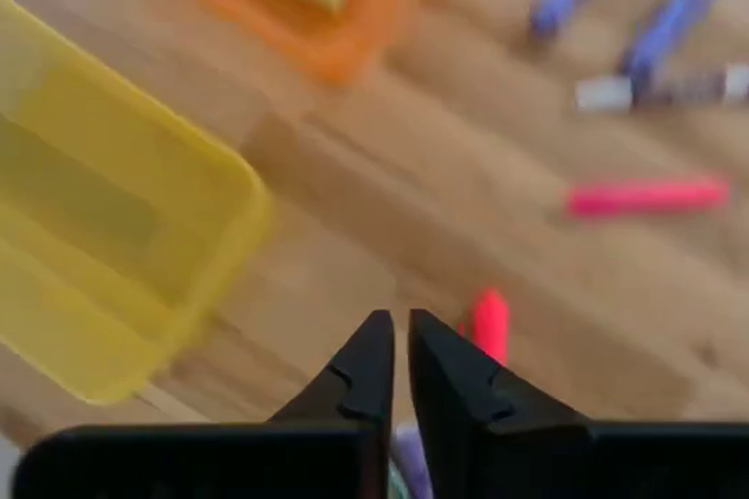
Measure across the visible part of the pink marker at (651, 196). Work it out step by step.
Physical size ≈ 9.1 cm
Endpoints: (566, 203), (729, 191)
Apparent size = √((729 - 566)² + (203 - 191)²) = 163 px
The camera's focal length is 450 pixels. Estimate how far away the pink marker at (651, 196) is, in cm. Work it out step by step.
Distance from the camera = focal length × physical size / apparent size = 450 × 9.1 / 163 = 25.1 cm
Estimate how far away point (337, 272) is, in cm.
25.4
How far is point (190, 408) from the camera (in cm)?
25.6
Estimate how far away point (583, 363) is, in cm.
25.1
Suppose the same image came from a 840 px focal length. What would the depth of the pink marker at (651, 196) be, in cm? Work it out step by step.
Distance from the camera = focal length × physical size / apparent size = 840 × 9.1 / 163 = 46.9 cm
